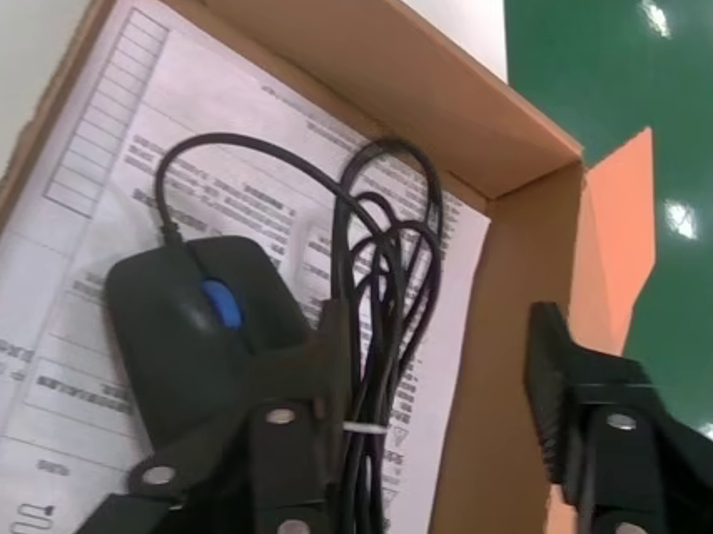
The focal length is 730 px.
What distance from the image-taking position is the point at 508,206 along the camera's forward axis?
11.40 inches

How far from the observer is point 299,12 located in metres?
0.242

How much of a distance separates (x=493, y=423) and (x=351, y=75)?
0.132 metres

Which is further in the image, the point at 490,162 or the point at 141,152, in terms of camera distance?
the point at 490,162

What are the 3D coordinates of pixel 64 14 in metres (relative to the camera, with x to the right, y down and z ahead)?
(-0.088, -0.076, 0.229)

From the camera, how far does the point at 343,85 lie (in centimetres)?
26.4

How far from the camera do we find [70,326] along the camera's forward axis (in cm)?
20.7

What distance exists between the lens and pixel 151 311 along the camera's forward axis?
0.661 ft

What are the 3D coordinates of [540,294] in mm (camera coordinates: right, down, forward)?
(67, 10, 262)

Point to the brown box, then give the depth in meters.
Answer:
[356,60], 0.254 meters

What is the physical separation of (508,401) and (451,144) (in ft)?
0.321

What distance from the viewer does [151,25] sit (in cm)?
24.1

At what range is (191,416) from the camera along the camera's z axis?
0.193 metres

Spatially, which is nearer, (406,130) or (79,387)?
(79,387)

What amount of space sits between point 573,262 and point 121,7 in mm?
172

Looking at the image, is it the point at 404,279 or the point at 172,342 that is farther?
the point at 404,279

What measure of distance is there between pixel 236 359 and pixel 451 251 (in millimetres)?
110

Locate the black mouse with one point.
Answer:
(191,329)

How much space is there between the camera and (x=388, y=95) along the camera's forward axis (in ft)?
0.865
